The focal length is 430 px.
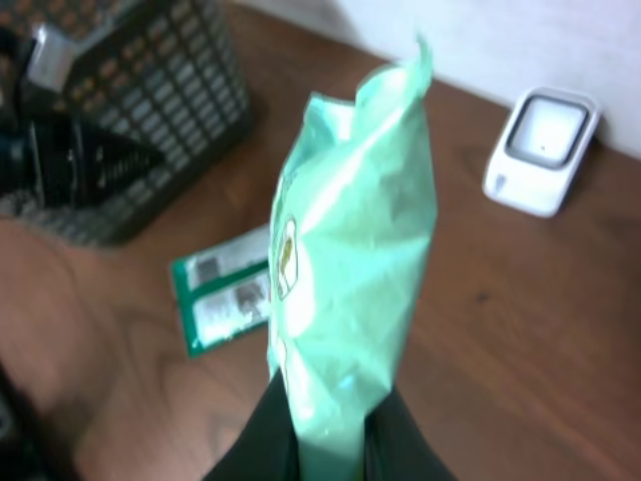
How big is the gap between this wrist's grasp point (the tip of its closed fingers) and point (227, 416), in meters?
0.45

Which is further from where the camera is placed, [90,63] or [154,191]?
[154,191]

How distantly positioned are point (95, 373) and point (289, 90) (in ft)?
1.72

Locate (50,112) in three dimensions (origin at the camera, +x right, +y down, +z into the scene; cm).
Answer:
(-21.3, -10.1, 34.2)

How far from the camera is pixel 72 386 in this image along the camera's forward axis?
0.57m

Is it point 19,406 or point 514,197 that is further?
point 19,406

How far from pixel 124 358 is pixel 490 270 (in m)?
0.48

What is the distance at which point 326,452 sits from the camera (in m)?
0.06

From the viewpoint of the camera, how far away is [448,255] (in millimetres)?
529

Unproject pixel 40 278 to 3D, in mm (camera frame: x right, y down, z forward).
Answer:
(-432, 59, 672)

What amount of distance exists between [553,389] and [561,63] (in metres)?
0.37

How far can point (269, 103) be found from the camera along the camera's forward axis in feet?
2.42

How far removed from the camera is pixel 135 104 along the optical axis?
52.3 cm

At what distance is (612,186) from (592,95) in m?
0.11

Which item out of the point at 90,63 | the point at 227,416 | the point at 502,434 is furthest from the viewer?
the point at 227,416

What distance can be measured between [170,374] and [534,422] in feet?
1.37

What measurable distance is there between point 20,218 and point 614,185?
722 mm

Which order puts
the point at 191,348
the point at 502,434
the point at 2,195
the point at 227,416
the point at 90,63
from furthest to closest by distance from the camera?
the point at 191,348 > the point at 227,416 > the point at 90,63 > the point at 502,434 > the point at 2,195

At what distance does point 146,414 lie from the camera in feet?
1.73

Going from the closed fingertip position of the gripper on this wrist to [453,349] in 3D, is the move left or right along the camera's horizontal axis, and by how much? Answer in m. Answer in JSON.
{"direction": "right", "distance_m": 0.145}

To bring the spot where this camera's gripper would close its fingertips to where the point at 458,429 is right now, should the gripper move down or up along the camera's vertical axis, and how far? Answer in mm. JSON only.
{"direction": "down", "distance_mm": 157}

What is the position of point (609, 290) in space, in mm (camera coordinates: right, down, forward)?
(316, 55, 464)

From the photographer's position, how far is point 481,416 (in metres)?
0.44

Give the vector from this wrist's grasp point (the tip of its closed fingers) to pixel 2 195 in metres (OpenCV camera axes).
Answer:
(-0.242, -0.068, 0.234)

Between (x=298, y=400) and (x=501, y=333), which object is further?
(x=501, y=333)

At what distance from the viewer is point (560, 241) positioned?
0.50 meters

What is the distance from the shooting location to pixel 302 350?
0.222ft
